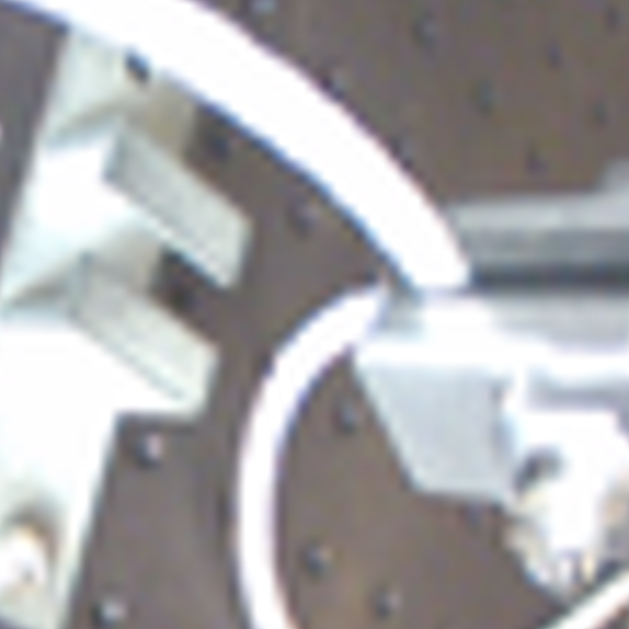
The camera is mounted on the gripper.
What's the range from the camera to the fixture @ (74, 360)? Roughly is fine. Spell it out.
twenty centimetres
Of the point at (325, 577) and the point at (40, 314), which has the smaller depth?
the point at (40, 314)
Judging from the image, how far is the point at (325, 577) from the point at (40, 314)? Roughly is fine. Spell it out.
ten centimetres
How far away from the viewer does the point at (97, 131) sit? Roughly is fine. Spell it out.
twenty centimetres
